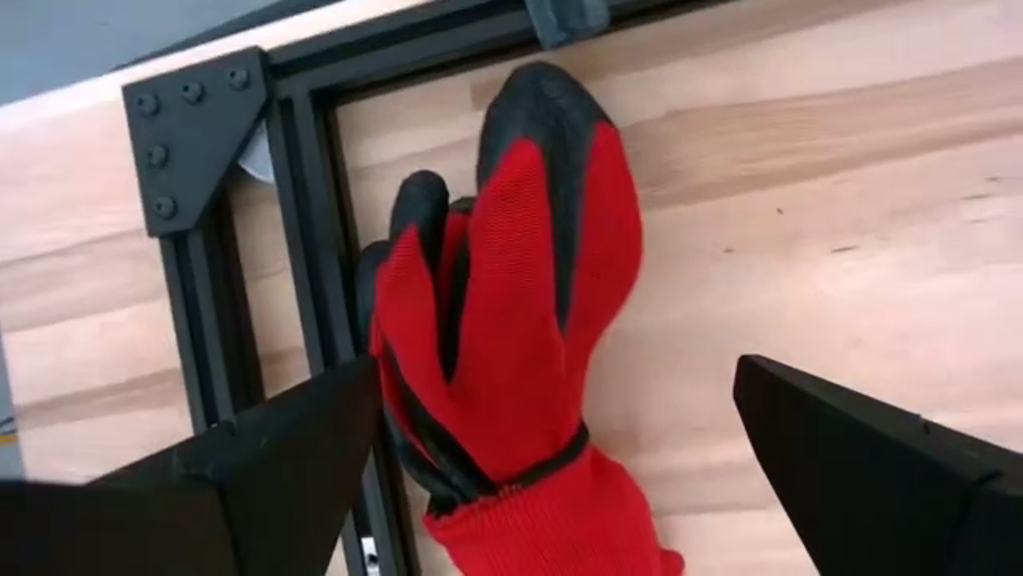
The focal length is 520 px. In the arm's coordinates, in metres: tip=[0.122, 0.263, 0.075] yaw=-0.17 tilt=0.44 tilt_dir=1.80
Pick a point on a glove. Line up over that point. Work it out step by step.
Glove: pixel (499, 279)
Where the gripper would land: (575, 368)
Offset right in the image ≈ -0.017 m
Offset up in the image ≈ 0.023 m
Image right, in the arm's axes = (cos(yaw), sin(yaw)) = (cos(-0.17), sin(-0.17)) = (0.986, -0.169)
Image up, in the arm's axes = (-sin(yaw), cos(yaw)) = (0.169, 0.986)
Move = offset right × image right + offset up × image up = -0.017 × (0.986, -0.169) + 0.023 × (0.169, 0.986) = (-0.013, 0.026) m
Goal = tip + move = (0.122, 0.263) + (-0.013, 0.026) = (0.109, 0.289) m
Length of the move = √((-0.013)² + 0.026²) = 0.029 m
Already lined up (within 0.02 m)? 0.029 ≥ 0.02, so no
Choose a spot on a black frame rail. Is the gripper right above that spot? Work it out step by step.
Black frame rail: pixel (197, 106)
Where the gripper would land: (575, 368)
Offset right in the image ≈ -0.143 m
Offset up in the image ≈ 0.095 m
Image right, in the arm's axes = (cos(yaw), sin(yaw)) = (cos(-0.17), sin(-0.17)) = (0.986, -0.169)
Image up, in the arm's axes = (-sin(yaw), cos(yaw)) = (0.169, 0.986)
Move = offset right × image right + offset up × image up = -0.143 × (0.986, -0.169) + 0.095 × (0.169, 0.986) = (-0.125, 0.118) m
Goal = tip + move = (0.122, 0.263) + (-0.125, 0.118) = (-0.003, 0.381) m
Length of the move = √((-0.125)² + 0.118²) = 0.172 m
Lined up (within 0.02 m)? 0.172 ≥ 0.02, so no
